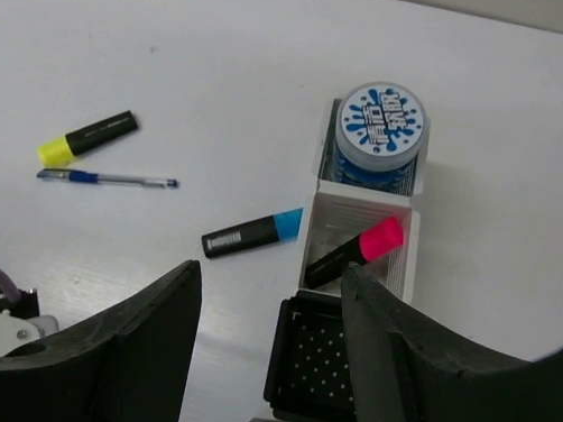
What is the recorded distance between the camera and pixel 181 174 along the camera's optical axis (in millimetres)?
462

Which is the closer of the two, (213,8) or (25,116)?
(25,116)

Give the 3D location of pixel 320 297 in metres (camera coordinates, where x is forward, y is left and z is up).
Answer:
(0.305, -0.027, -0.060)

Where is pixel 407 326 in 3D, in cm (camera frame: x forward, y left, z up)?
(8.9, -2.6, -2.3)

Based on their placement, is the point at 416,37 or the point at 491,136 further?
the point at 416,37

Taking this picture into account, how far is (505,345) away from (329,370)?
6.33 inches

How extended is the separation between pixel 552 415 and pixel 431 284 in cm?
39.7

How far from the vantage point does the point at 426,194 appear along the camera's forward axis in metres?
0.44

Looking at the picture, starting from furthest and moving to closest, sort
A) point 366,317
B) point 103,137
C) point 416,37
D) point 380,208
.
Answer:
1. point 416,37
2. point 103,137
3. point 380,208
4. point 366,317

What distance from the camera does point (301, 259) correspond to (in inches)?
12.53

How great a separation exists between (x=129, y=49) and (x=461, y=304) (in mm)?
456

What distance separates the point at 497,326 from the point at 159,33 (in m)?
0.48

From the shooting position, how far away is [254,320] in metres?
0.41

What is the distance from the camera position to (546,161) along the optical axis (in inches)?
17.58

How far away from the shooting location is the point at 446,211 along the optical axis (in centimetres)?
43.4

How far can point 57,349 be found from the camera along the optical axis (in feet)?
0.25

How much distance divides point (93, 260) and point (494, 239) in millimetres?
393

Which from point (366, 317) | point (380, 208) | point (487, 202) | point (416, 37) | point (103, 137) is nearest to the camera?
point (366, 317)

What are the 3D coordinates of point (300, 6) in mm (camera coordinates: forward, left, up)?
(526, -22, 245)

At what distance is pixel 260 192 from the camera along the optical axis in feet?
1.48

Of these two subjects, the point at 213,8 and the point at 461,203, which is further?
the point at 213,8

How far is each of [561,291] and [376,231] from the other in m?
0.20

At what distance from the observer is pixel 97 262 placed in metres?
0.43
